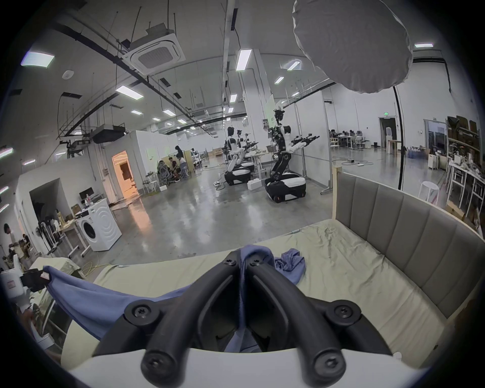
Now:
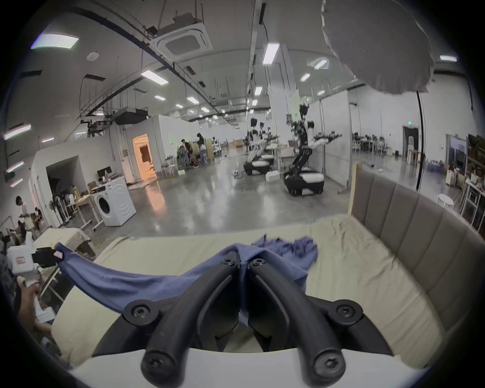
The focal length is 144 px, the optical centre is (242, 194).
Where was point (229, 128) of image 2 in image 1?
[207, 138]
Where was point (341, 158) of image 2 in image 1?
[320, 158]
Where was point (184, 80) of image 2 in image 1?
[159, 93]
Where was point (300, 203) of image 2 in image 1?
[284, 208]
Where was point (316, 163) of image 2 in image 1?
[297, 167]
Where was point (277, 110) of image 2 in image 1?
[253, 116]
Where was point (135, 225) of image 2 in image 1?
[122, 248]
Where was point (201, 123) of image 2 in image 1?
[179, 135]
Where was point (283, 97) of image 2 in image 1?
[259, 102]
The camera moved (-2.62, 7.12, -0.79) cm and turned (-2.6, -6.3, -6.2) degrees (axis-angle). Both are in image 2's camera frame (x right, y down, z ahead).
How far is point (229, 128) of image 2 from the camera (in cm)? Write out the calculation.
Match in image 1: (207, 138)
Lens distortion: small
Without the rotation = (207, 138) rotated by (2.6, 6.3, 6.2) degrees = (229, 129)
Disparity in y = 129 - 128 = 1 px, too small to triangulate
Depth by eye ~ 685.2 cm
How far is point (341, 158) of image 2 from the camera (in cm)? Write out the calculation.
Match in image 1: (320, 158)
Lens distortion: too large to triangulate
Depth by eye ~ 221.6 cm
